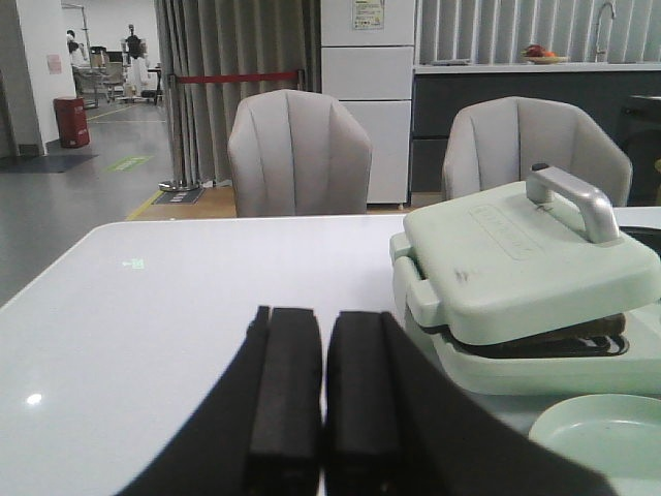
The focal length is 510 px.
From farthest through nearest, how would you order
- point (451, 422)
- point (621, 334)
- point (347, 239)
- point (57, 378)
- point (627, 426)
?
point (347, 239) > point (57, 378) > point (621, 334) > point (627, 426) > point (451, 422)

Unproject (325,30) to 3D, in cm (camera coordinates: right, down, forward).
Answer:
(-3.4, -120.6, 315.8)

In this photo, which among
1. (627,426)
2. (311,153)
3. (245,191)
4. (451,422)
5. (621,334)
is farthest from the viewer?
(311,153)

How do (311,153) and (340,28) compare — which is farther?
(340,28)

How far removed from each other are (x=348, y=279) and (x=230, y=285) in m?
0.153

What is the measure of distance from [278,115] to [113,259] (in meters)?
1.106

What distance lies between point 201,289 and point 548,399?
1.354 ft

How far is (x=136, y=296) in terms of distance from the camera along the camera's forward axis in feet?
2.060

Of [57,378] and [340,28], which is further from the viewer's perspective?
[340,28]

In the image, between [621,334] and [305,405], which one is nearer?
[305,405]

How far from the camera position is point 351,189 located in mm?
1757

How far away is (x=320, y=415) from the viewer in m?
0.084

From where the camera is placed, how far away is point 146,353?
508mm

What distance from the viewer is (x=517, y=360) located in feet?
1.293

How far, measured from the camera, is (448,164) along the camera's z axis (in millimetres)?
1322

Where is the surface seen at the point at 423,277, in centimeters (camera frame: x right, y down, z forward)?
(9.2, 5.2, 50.4)

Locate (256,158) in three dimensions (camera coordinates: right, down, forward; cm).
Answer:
(-24.9, -22.1, 168.8)

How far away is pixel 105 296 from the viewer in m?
0.628

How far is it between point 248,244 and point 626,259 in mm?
537

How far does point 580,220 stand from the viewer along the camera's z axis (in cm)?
46.0

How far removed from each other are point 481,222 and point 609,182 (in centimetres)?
97.6

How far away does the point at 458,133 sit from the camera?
4.501 ft

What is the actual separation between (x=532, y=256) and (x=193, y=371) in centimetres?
32.3
